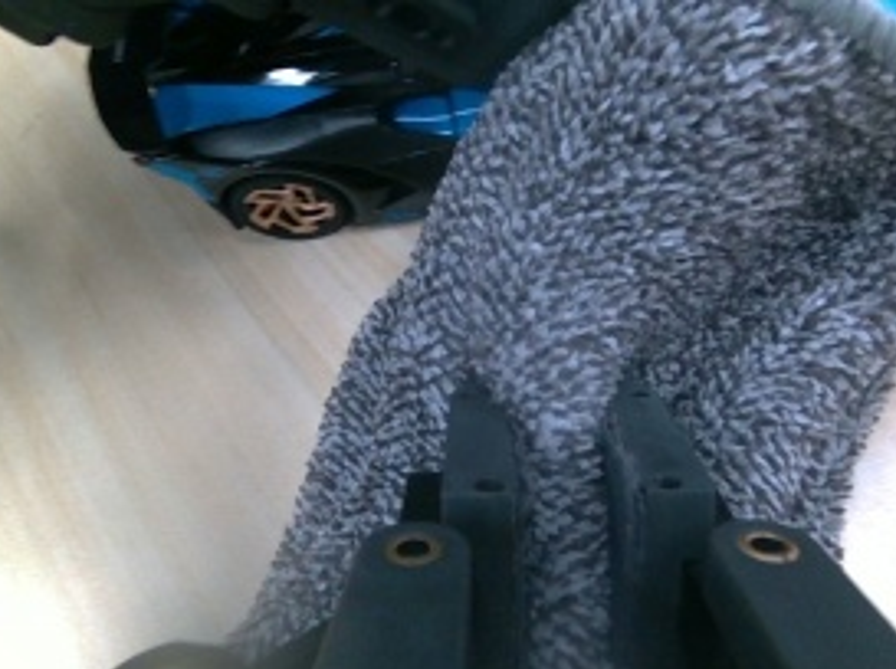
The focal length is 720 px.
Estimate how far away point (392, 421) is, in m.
0.09
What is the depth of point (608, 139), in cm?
7.8
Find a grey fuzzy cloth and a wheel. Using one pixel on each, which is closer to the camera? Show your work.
Grey fuzzy cloth: at (733, 185), depth ≈ 7.7 cm
Wheel: at (287, 204), depth ≈ 13.7 cm
Depths: 7.7 < 13.7
Closer: grey fuzzy cloth
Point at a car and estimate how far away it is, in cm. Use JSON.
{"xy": [254, 106], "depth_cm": 12.6}
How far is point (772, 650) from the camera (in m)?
0.06
